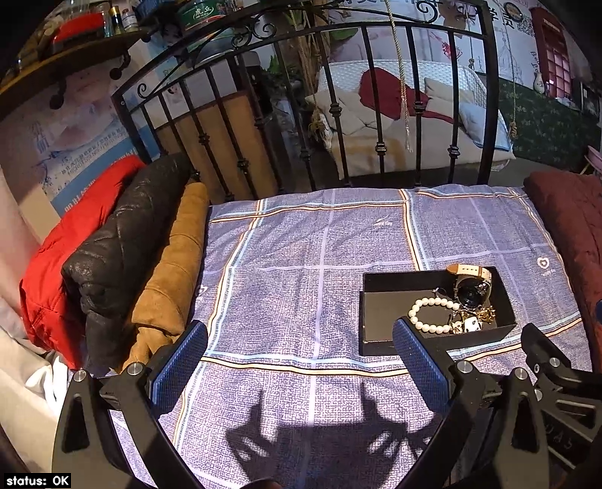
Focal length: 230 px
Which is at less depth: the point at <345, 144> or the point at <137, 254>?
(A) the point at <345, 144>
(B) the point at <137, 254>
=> B
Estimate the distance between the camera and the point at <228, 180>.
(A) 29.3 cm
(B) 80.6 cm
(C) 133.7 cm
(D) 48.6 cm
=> B
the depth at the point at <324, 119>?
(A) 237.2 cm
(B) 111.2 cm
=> B
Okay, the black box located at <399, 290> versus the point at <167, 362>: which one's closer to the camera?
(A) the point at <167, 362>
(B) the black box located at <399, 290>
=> A
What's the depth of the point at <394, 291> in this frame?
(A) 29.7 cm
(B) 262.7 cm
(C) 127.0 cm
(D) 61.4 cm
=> A
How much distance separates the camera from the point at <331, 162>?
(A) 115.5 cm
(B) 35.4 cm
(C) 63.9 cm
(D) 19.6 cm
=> A
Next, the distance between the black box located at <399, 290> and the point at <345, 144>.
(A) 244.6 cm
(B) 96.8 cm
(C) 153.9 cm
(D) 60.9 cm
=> B
